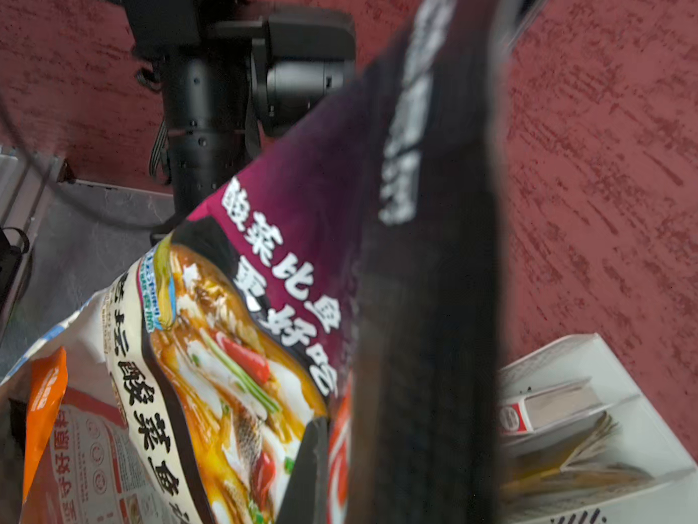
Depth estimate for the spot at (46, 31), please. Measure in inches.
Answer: 17.9 in
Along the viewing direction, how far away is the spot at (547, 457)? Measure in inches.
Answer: 16.9 in
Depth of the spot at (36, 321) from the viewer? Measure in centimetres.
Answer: 43.3 cm
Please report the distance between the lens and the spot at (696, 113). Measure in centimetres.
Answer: 44.4 cm
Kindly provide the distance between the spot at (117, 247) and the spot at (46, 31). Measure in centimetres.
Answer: 31.3 cm
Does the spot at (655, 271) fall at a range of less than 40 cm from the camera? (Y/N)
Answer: N
